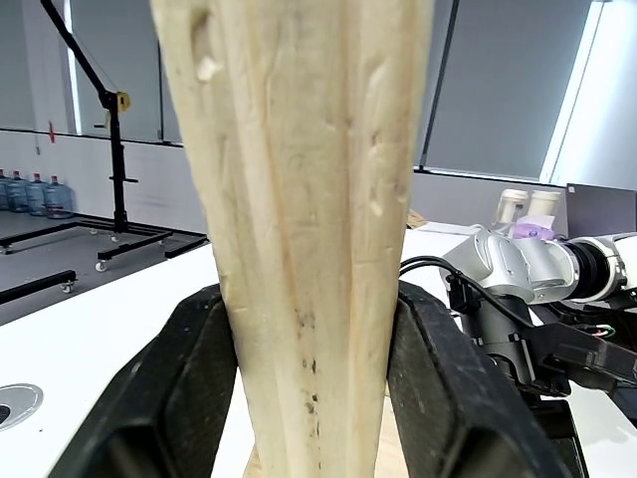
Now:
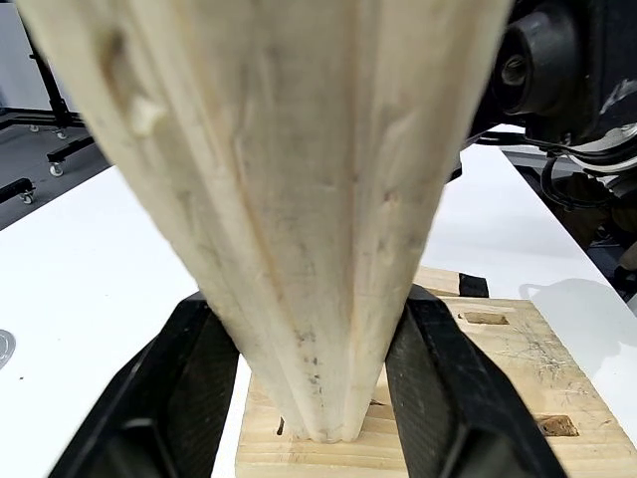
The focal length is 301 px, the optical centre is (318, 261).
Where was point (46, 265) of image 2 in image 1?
[87, 336]
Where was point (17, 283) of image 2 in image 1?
[59, 347]
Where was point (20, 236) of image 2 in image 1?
[72, 310]
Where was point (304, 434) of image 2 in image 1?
out of view
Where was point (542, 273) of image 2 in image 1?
hidden
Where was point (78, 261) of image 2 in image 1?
[114, 336]
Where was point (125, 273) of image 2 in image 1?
hidden
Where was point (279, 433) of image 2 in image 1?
out of view
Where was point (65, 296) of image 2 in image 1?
[96, 363]
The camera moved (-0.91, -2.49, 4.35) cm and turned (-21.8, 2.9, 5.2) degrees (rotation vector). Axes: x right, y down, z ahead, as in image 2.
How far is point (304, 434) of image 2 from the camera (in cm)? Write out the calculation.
Match in image 1: out of view, so can't triangulate
Estimated depth ≈ 12.1 cm
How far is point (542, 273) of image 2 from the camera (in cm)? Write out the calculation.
Match in image 1: hidden, so can't triangulate
Estimated depth ≈ 33.8 cm
